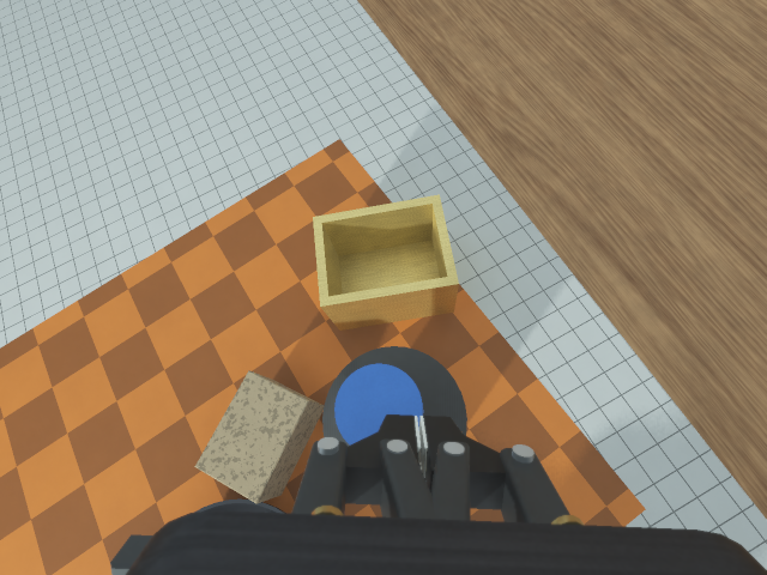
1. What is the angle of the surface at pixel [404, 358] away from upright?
Around 28 degrees
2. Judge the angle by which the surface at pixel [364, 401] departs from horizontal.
Around 0 degrees
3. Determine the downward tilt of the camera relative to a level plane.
Around 69 degrees
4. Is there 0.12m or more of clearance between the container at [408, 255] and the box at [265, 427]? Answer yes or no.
No
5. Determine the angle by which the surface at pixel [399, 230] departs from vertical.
Around 0 degrees
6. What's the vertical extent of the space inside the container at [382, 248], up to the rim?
Around 0.06m
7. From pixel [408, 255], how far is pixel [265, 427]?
Around 0.18m
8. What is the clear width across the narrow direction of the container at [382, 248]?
Around 0.06m
